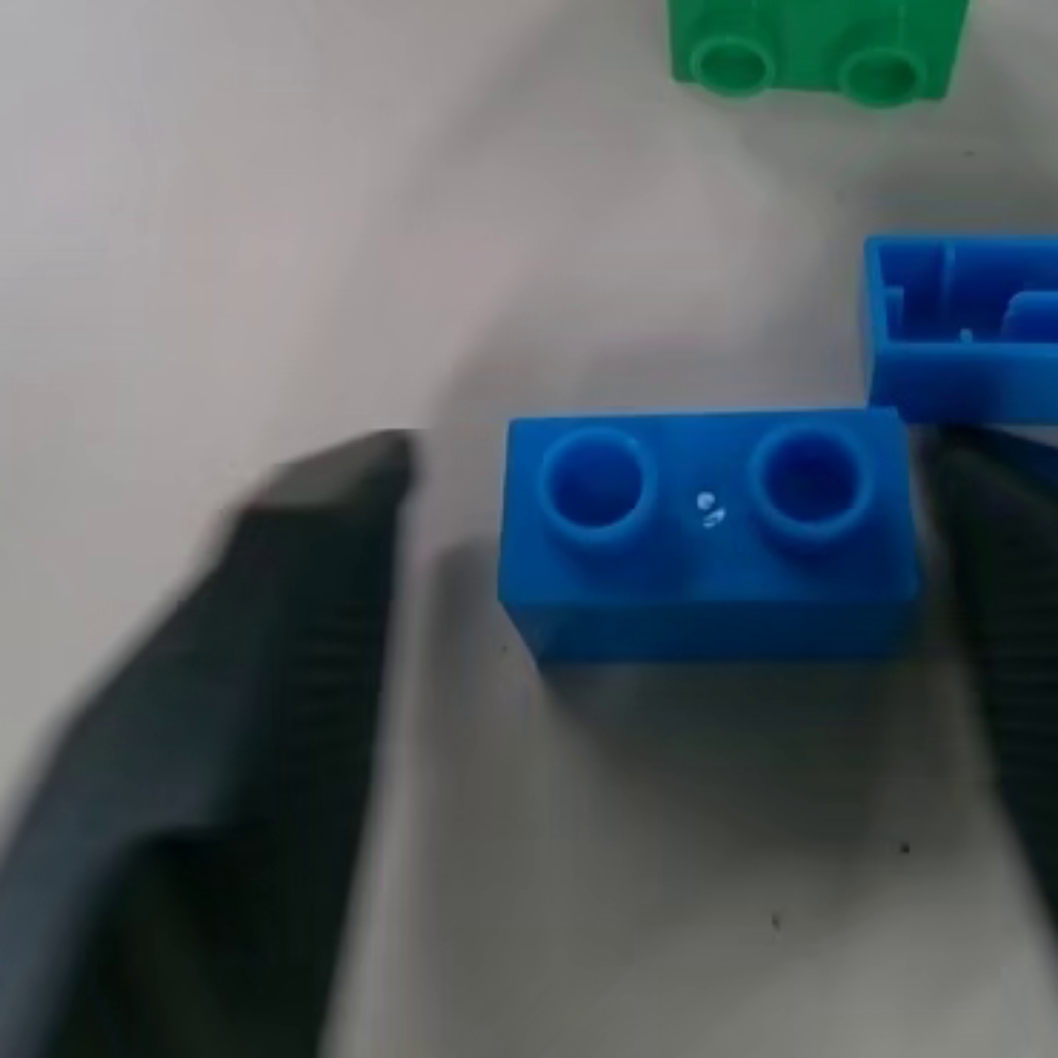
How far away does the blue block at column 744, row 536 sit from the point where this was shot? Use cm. I'd say 8.5 cm.
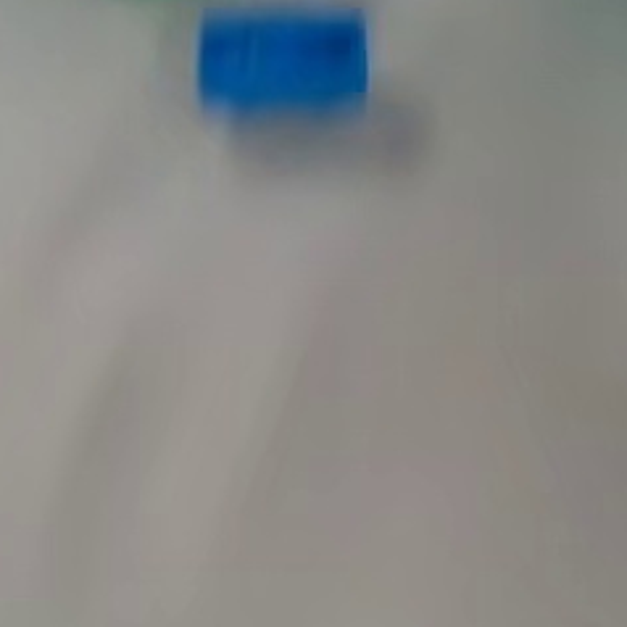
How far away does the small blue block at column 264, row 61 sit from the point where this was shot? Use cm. I'd say 19.3 cm.
